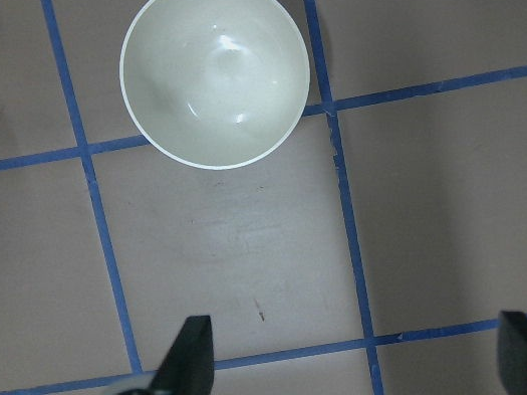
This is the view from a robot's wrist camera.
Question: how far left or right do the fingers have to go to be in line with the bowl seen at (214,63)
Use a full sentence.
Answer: Compared with the fingertips, the bowl seen at (214,63) sits off to the side by 10.9 cm to the left.

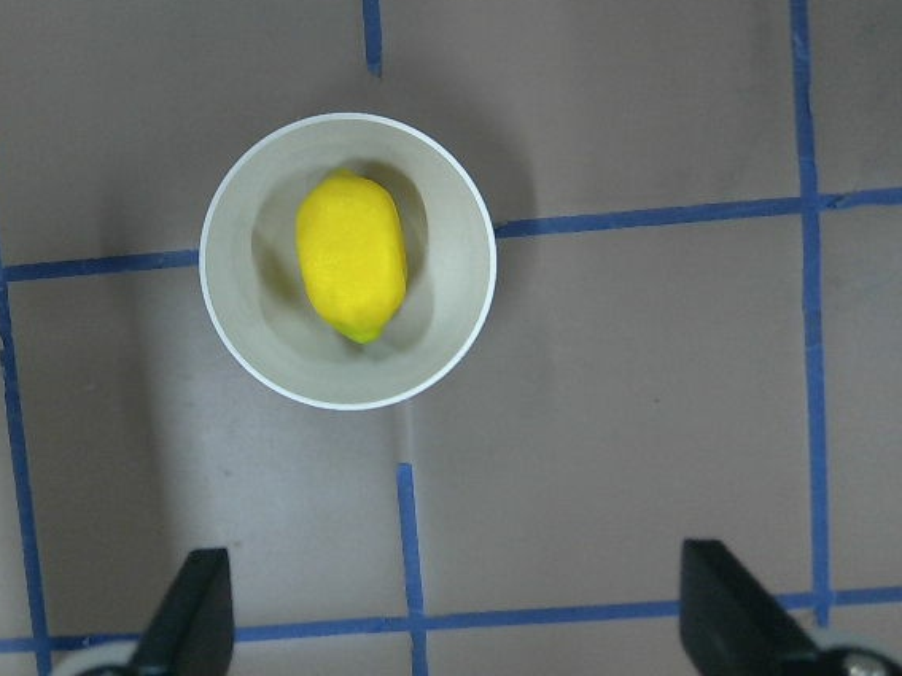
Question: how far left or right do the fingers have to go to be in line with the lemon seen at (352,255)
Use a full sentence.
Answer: Compared with the fingertips, the lemon seen at (352,255) sits off to the side by 3.6 cm to the left.

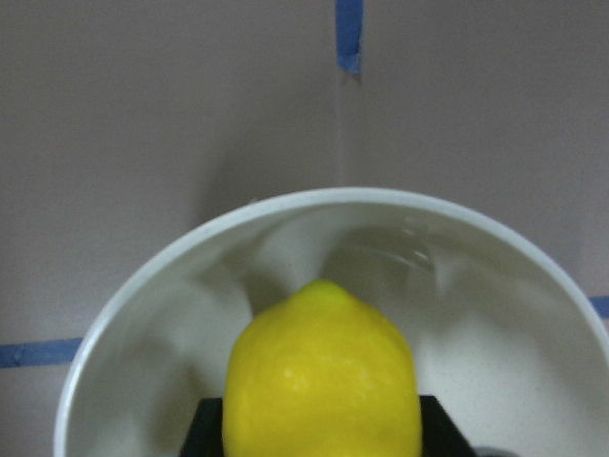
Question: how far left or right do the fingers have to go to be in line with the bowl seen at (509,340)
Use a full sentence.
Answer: Compared with the fingertips, the bowl seen at (509,340) sits off to the side by 7.9 cm to the right.

